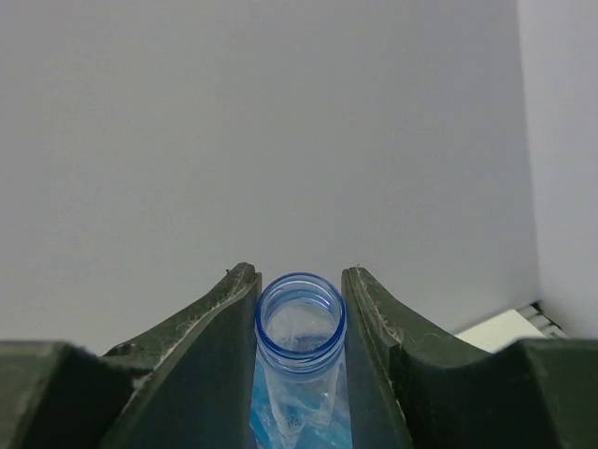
Find the distance between the spot at pixel (297, 187) and the camera. Give it in inches. Tell me briefly.

I'd say 21.6 inches.

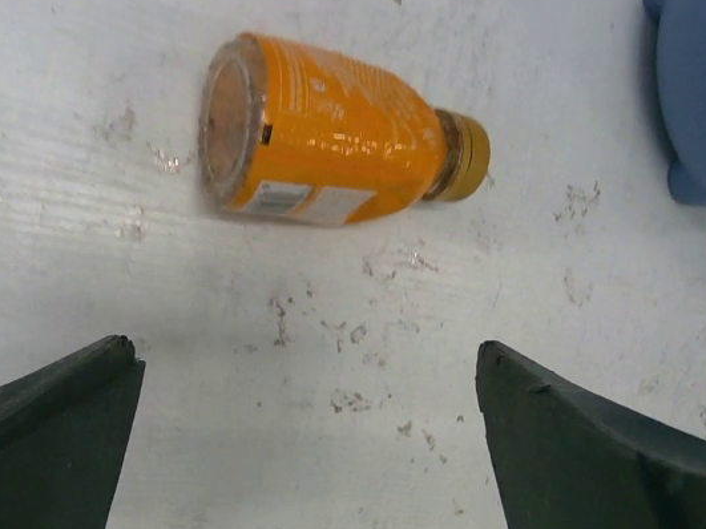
Find the distance between the spot at pixel (121, 376) and the camera. Give it in inches. Tell me briefly.

I'd say 5.2 inches.

